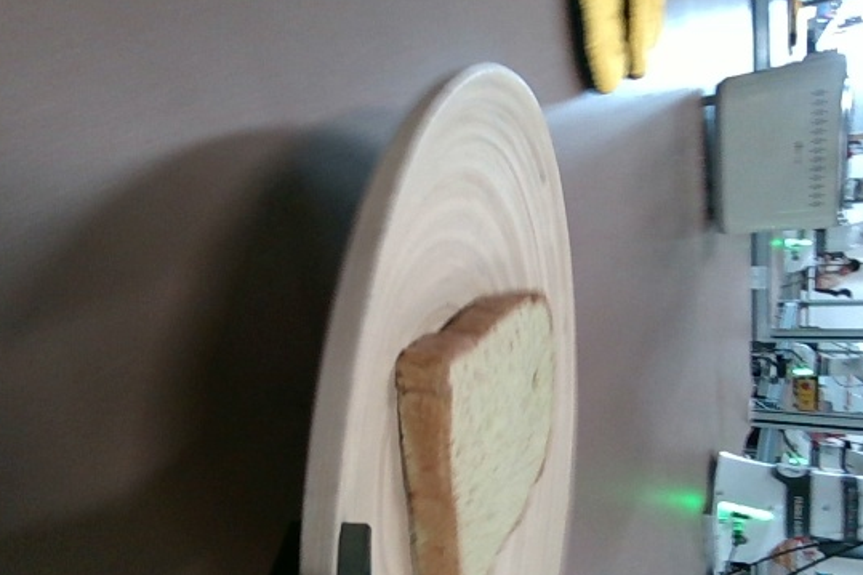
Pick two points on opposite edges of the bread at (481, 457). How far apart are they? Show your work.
True size ~ 11.3 cm
Edge pixels: (469, 303), (490, 573)
Size in pixels = sqrt((490 - 469)**2 + (573 - 303)**2) = 271 px
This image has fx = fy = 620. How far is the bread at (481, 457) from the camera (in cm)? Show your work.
Depth = focal length * true size / size in pixels = 620 * 11.3 / 271 = 25.9 cm
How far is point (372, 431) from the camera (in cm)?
19.8
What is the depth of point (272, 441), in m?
0.224
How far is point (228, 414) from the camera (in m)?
0.207
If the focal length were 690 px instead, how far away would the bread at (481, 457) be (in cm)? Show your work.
Depth = focal length * true size / size in pixels = 690 * 11.3 / 271 = 28.8 cm
